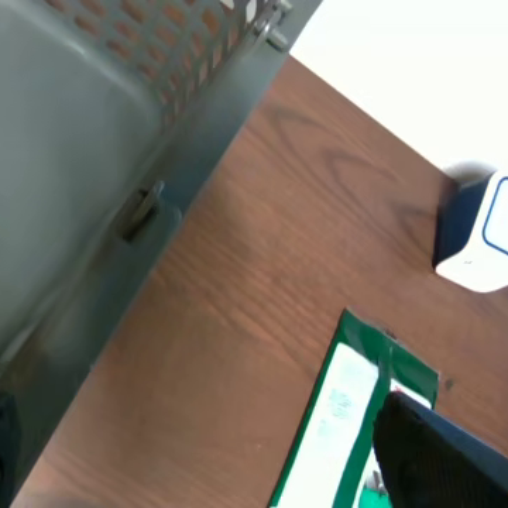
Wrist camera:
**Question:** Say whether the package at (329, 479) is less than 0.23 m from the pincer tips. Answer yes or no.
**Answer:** no

